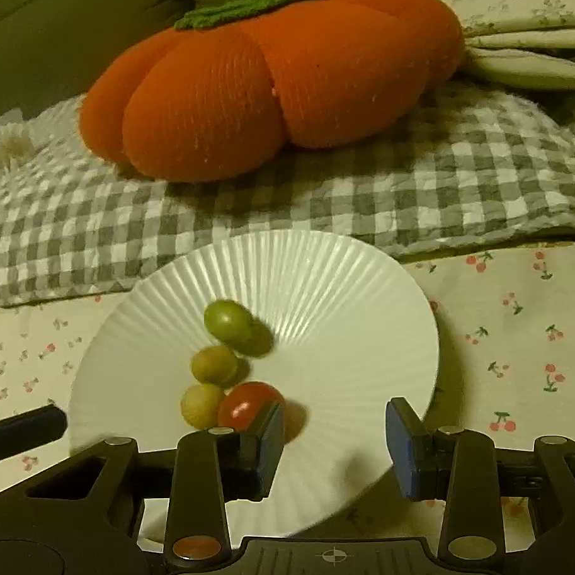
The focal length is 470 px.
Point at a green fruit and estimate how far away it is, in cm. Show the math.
Location: (228, 320)
Opposite edges: (207, 306), (251, 338)
Apparent span = sqrt((251 - 207)^2 + (338 - 306)^2) = 54 px
Actual span: about 3.3 cm
Distance = focal length * actual span / apparent span = 470 * 3.3 / 54 = 28.7 cm
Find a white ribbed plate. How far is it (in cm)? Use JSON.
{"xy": [354, 329], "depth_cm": 26.6}
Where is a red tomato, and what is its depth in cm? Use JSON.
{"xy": [245, 400], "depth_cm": 22.5}
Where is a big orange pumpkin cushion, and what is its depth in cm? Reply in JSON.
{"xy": [326, 70], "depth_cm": 28.7}
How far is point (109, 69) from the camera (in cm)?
35.7
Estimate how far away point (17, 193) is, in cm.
41.5
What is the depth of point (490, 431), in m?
0.225
